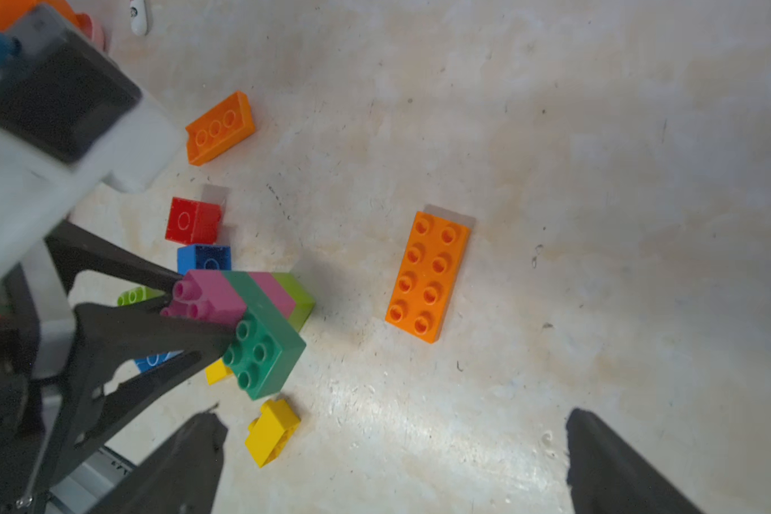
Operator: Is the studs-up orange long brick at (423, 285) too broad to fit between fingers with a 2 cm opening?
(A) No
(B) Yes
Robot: B
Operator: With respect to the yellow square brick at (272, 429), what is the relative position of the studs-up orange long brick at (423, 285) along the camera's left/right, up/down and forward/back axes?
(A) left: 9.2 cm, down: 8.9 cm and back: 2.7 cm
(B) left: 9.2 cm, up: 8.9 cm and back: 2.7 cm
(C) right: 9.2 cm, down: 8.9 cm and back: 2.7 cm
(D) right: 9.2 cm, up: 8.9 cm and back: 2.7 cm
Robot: D
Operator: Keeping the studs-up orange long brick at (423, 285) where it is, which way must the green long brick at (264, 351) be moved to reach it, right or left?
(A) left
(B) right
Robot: B
